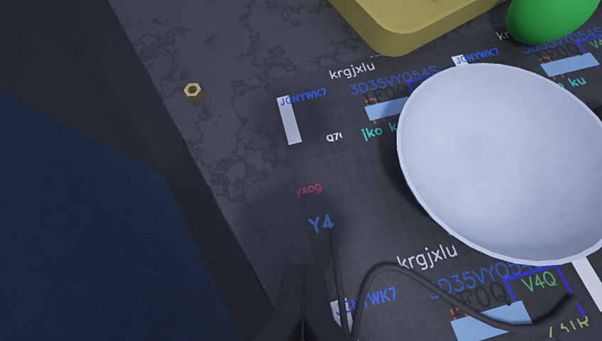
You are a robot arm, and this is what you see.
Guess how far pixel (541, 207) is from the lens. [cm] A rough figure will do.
20

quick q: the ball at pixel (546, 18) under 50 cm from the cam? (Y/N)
Y.

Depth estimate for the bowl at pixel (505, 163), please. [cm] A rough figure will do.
22

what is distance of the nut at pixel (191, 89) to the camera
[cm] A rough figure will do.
26

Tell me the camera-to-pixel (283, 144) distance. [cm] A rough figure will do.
24

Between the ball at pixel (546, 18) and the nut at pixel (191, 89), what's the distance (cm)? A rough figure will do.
36

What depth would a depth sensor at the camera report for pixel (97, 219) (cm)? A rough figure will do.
51

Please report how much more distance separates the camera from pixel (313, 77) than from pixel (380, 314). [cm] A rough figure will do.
7

